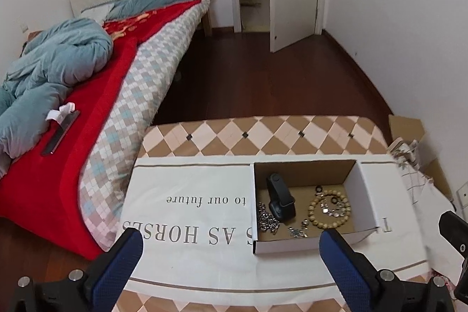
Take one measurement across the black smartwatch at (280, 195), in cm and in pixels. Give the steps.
Physical size ≈ 7.6 cm
Opposite edges: (279, 174), (283, 222)
Size in the image = √((283 - 279)² + (222 - 174)²) = 48 px
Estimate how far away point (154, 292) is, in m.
0.281
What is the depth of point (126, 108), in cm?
53.8
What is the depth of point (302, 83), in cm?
132.7
